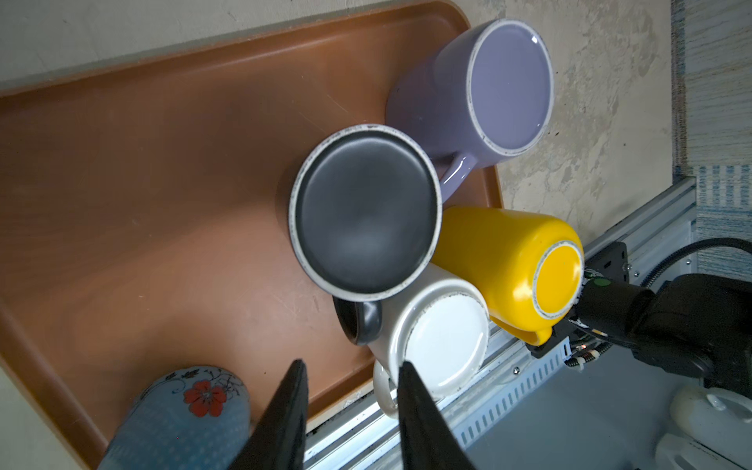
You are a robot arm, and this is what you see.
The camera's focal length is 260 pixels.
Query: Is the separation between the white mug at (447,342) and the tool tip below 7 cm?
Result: no
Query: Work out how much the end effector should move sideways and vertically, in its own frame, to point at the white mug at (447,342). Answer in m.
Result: right 0.058 m, down 0.053 m
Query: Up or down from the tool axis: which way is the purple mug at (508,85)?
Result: up
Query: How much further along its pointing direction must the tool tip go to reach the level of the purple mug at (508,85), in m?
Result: approximately 0.115 m
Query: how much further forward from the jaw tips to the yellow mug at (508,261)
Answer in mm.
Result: approximately 84 mm
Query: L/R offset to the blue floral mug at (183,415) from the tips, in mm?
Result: left 104 mm
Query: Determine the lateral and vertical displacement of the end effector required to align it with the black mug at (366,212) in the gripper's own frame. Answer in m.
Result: right 0.004 m, up 0.036 m
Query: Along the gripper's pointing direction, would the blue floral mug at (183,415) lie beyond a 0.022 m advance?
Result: yes
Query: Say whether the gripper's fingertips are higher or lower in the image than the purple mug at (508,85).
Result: lower
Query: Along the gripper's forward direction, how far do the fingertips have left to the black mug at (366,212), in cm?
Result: approximately 5.7 cm
